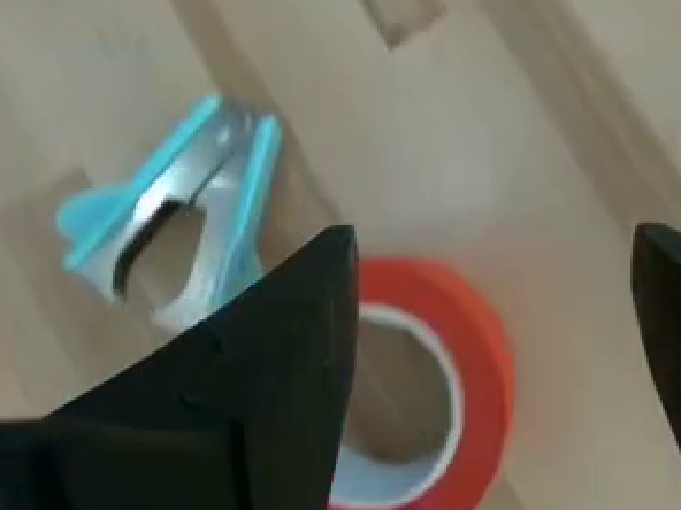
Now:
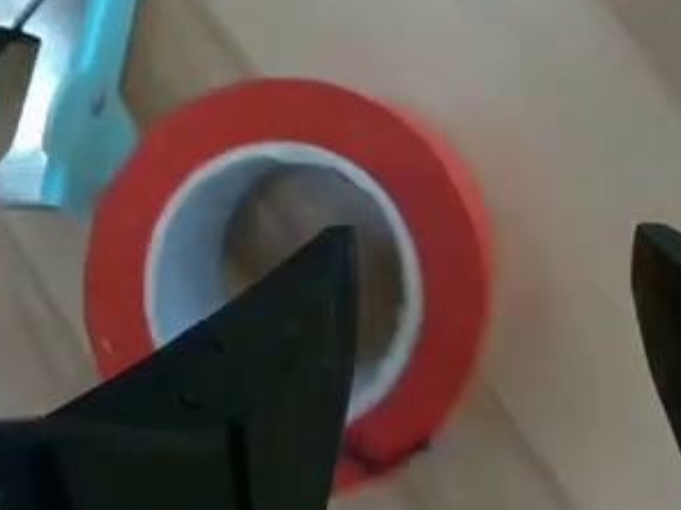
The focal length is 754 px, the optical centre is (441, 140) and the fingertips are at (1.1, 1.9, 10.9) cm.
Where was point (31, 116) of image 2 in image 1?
[198, 268]
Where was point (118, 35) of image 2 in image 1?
[258, 206]
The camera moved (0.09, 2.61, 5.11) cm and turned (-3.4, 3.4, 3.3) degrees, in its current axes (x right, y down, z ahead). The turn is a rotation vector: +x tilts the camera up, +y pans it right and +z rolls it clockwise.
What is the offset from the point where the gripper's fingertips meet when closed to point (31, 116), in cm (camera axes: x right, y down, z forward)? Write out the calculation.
Same point in image 1: (198, 268)
Lens distortion: small
Without the rotation = (198, 268) rotated by (3.4, -3.4, -3.3) degrees = (157, 240)
Disparity in x = 157 - 31 = 126 px
Pixels from centre = 157 - 441 = -284 px
Depth = (focal length * move right - pixels from centre * move ahead) / disparity = (754 * 0.09 - (-284) * 5.11) / 126 = (67.86 - (-1451.24)) / 126 = 1519.1 / 126 = 12.1 cm
Right of the camera = (x - centre x) * depth / focal length = (31 - 441) * 12.1 / 754 = -6.6 cm
Down from the camera = (y - centre y) * depth / focal length = (116 - 140) * 12.1 / 754 = -0.4 cm
Offset = (right, down, depth) - fingertips = (-6.6, -0.4, 12.1) - (1.1, 1.9, 10.9) = (-7.7, -2.3, 1.2) cm
If I closed now, would that point be between the fingertips? no
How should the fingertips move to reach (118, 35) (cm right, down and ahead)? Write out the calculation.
Same point in image 1: (258, 206)
Lens distortion: small
Without the rotation = (258, 206) rotated by (3.4, -3.4, -3.3) degrees = (214, 174)
Disparity in y = 174 - 35 = 139 px
Pixels from centre = 174 - 140 = 34 px
Depth = (focal length * move down - pixels from centre * move ahead) / disparity = (754 * 2.61 - 34 * 5.11) / 139 = (1967.94 - 173.74) / 139 = 1794.2 / 139 = 12.9 cm
Right of the camera = (x - centre x) * depth / focal length = (118 - 441) * 12.9 / 754 = -5.5 cm
Down from the camera = (y - centre y) * depth / focal length = (35 - 140) * 12.9 / 754 = -1.8 cm
Offset = (right, down, depth) - fingertips = (-5.5, -1.8, 12.9) - (1.1, 1.9, 10.9) = (-6.6, -3.7, 2.0) cm
If I closed now, would that point be between the fingertips? no
